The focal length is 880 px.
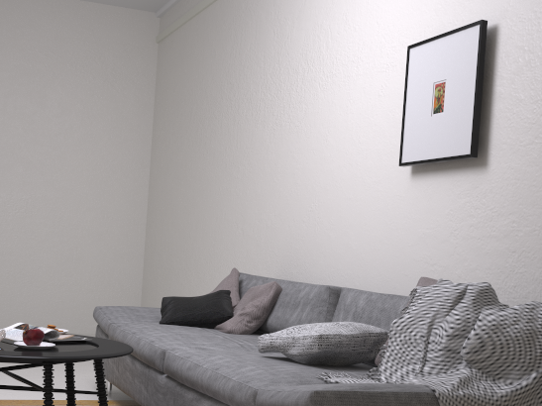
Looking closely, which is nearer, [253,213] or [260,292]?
[260,292]

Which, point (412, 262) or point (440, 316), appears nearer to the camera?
point (440, 316)

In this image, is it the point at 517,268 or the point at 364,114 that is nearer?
the point at 517,268

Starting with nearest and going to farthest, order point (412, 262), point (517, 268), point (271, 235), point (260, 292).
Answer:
1. point (517, 268)
2. point (412, 262)
3. point (260, 292)
4. point (271, 235)

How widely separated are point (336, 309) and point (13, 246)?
4.88m

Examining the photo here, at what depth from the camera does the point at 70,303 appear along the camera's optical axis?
331 inches

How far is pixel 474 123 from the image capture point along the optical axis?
3754 mm

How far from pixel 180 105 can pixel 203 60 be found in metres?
0.65

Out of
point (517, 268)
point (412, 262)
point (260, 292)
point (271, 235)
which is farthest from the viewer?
point (271, 235)

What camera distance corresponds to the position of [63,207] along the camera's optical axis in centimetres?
841

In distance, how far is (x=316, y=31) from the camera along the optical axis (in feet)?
17.8

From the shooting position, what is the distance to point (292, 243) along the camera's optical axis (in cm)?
548

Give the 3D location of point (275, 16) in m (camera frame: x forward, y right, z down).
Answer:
(6.05, 0.03, -1.26)

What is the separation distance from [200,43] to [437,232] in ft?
13.3

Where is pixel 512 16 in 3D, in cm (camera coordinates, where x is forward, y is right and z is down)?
(370, 98, -76)

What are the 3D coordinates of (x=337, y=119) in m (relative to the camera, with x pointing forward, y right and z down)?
(5.07, 0.37, -0.47)

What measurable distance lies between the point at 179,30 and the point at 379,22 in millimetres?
3775

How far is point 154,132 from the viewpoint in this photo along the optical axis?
8724 mm

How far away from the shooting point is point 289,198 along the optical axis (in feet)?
18.3

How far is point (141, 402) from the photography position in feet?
13.6

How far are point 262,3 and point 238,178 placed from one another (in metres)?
1.24

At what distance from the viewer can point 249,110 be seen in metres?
6.37

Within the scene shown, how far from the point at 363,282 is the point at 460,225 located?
34.3 inches
